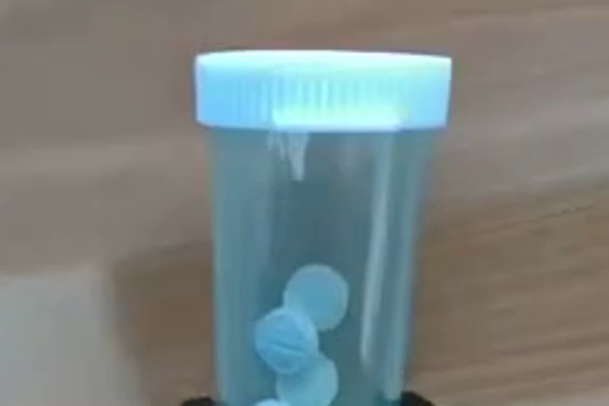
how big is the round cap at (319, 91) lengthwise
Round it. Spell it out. three centimetres
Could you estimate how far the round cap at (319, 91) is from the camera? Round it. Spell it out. eight centimetres
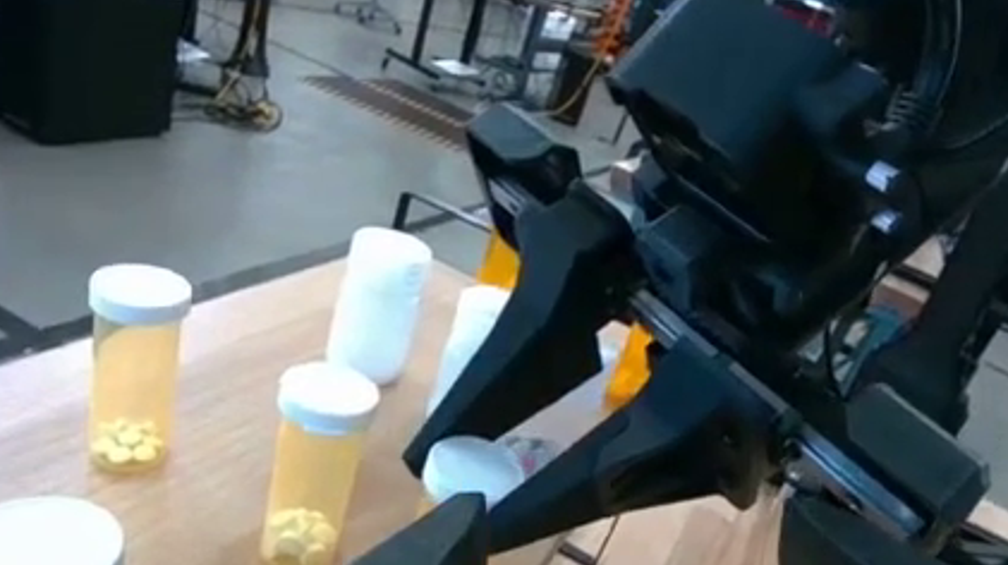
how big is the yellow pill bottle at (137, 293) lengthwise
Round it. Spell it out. seven centimetres
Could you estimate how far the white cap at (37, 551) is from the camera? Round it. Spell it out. fourteen centimetres
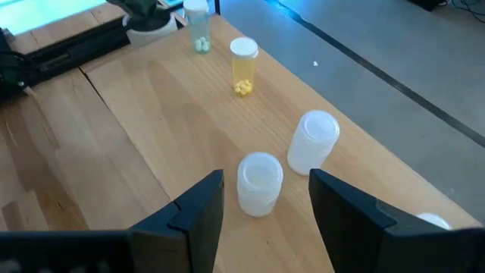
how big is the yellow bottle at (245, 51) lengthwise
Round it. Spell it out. six centimetres
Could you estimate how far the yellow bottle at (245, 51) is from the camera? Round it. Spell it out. twenty-three centimetres
